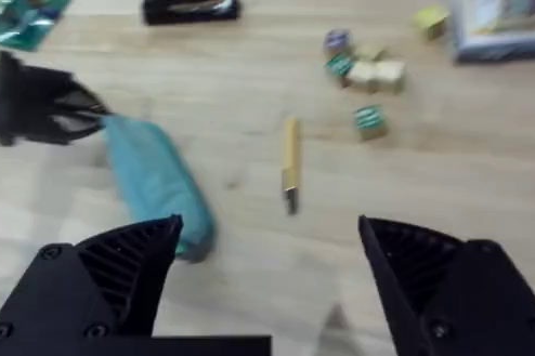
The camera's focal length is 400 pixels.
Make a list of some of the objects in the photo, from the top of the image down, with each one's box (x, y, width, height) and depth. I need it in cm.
small wooden cube: [414, 5, 34, 35]; 52.0 cm
small wooden cube: [324, 29, 27, 29]; 54.7 cm
small wooden cube: [353, 44, 34, 18]; 53.0 cm
small wooden cube: [325, 54, 29, 33]; 52.9 cm
small wooden cube: [374, 60, 31, 33]; 50.3 cm
small wooden cube: [347, 61, 32, 32]; 51.4 cm
small wooden cube: [354, 105, 34, 37]; 48.1 cm
teal plastic packet: [103, 115, 111, 147]; 48.4 cm
yellow pen: [283, 117, 17, 97]; 54.3 cm

